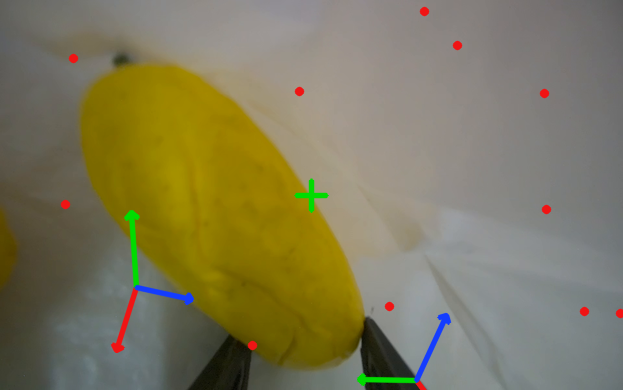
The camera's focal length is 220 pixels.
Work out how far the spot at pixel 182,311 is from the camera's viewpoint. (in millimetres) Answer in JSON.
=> {"result_mm": 85}
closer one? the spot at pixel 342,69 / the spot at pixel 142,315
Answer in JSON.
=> {"result": "spot at pixel 142,315"}
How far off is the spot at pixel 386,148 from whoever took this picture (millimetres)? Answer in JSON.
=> {"result_mm": 178}
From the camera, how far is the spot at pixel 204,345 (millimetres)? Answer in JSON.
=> {"result_mm": 88}
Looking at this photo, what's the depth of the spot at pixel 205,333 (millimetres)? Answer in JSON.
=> {"result_mm": 88}
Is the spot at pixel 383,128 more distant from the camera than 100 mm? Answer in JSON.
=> {"result": true}
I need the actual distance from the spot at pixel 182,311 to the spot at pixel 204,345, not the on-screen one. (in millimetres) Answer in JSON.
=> {"result_mm": 16}
